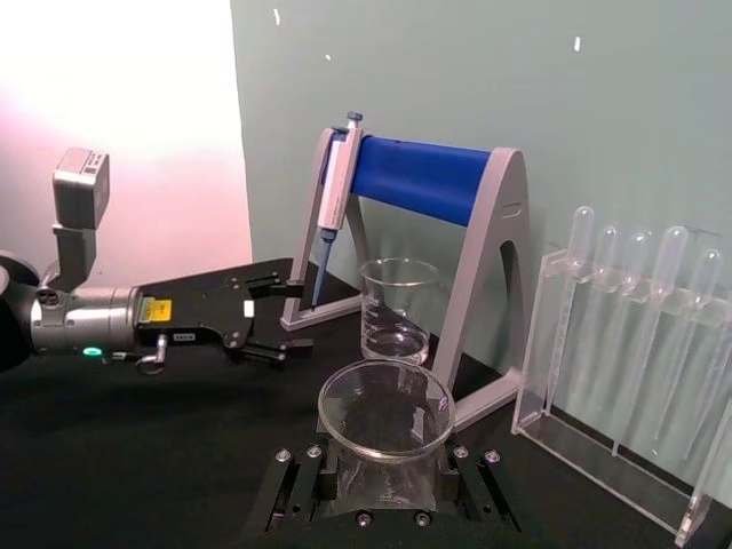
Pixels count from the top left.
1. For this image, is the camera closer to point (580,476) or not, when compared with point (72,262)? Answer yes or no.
no
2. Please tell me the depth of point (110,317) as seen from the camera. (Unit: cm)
36.1 centimetres
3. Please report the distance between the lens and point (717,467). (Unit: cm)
35.7 centimetres
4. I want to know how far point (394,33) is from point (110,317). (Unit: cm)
47.2 centimetres
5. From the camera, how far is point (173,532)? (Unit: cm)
33.5 centimetres
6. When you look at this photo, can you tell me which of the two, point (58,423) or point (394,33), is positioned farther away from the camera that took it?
point (394,33)
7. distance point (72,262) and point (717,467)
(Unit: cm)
51.9 centimetres
